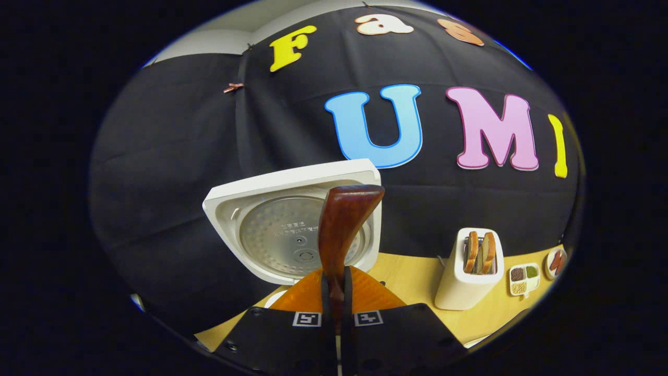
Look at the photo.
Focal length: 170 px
Q: The wooden spoon located at 342,230 — depth? Give it in cm. Number only.
A: 8.6
Q: How far back from the lens is the spot at pixel 337,151? Give it in cm. Number only.
A: 57.6
Q: Is the spot at pixel 266,112 more remote from the camera than the spot at pixel 242,155?
A: nope
Q: how about the spot at pixel 228,249, is it farther than 100 cm from the camera
A: nope
Q: Answer this for the image: the spot at pixel 412,131 closer to the camera than the spot at pixel 424,242?
A: yep
Q: What is the distance between the wooden spoon located at 342,230 and the spot at pixel 242,155, measured point to point? Give it in cm. Number only.
A: 78.6
Q: I'm wondering how far the spot at pixel 228,249 is from the spot at pixel 337,151. Give it in cm. Number only.
A: 79.4
